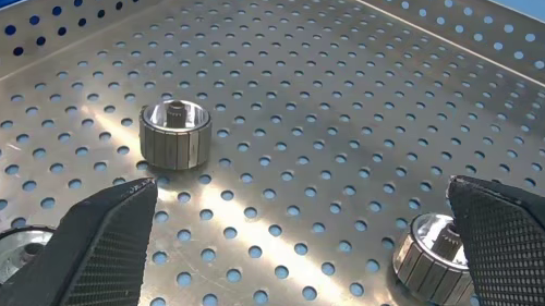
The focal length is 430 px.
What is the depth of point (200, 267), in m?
0.212
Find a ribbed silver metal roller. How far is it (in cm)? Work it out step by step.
Position in the image: (431, 265)
Opposite edges: (418, 216), (440, 304)
Apparent span = sqrt((440 - 418)^2 + (304 - 216)^2) = 91 px
Physical span ≈ 4.2 cm
Distance from the camera = focal length * physical span / apparent span = 430 * 4.2 / 91 = 19.8 cm
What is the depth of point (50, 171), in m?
0.242
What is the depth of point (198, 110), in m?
0.254
